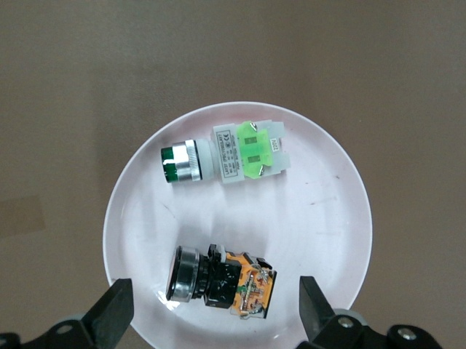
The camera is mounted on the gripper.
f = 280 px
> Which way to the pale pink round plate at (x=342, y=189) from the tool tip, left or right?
Right, that's it.
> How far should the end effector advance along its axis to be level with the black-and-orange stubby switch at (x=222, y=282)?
Approx. 1.3 centimetres.
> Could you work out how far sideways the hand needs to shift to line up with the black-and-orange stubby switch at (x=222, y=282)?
For the black-and-orange stubby switch at (x=222, y=282): 0.2 centimetres to the right.
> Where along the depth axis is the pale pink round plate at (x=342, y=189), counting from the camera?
21.2 centimetres, roughly.
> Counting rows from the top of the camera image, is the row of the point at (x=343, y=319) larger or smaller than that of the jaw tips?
The row number is larger for the point at (x=343, y=319).
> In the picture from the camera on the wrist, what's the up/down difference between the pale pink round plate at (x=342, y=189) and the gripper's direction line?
Move 4.9 centimetres up.
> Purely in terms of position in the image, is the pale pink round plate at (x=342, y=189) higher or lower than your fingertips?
In the image, the pale pink round plate at (x=342, y=189) appears higher than the fingertips.
